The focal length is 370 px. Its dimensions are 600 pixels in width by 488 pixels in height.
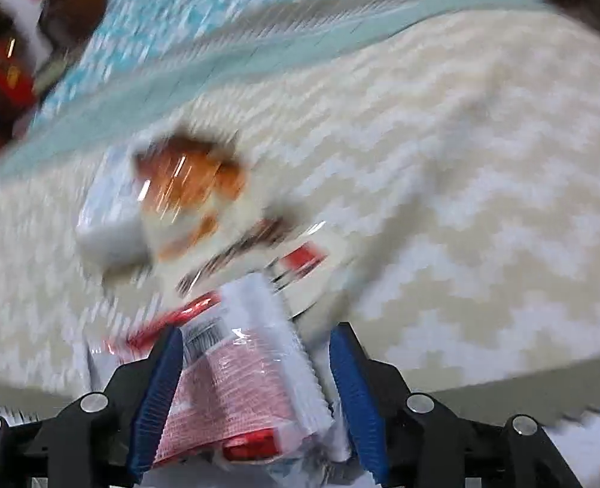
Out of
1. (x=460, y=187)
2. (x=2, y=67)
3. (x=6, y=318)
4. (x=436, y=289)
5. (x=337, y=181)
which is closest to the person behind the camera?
(x=436, y=289)

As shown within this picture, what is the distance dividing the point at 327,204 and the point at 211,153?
6.6cm

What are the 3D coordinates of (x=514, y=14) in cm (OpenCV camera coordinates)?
(18.9, -19.1, 22.8)

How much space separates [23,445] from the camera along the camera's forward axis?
0.056 meters

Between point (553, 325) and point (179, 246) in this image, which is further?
point (179, 246)

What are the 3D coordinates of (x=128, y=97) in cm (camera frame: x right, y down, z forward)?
(-19.4, -17.2, 37.1)

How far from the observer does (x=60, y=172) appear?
1.125 ft

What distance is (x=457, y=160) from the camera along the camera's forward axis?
16.8 centimetres

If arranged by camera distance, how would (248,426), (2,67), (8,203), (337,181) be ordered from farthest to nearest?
(2,67) → (8,203) → (337,181) → (248,426)

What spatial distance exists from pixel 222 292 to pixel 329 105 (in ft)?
0.524

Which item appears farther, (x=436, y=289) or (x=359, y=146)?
(x=359, y=146)

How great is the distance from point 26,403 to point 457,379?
8.75 inches

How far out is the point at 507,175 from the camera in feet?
0.507

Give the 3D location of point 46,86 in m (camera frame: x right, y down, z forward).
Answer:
(-1.252, -0.812, 1.413)

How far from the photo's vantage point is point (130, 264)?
19.6cm

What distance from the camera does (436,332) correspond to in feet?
0.408

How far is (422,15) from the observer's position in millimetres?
272

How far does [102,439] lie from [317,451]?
0.063m

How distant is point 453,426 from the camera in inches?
2.75

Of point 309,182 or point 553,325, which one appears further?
point 309,182

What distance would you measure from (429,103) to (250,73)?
0.613 ft

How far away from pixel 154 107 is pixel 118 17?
0.800 m

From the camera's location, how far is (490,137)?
17.1 cm
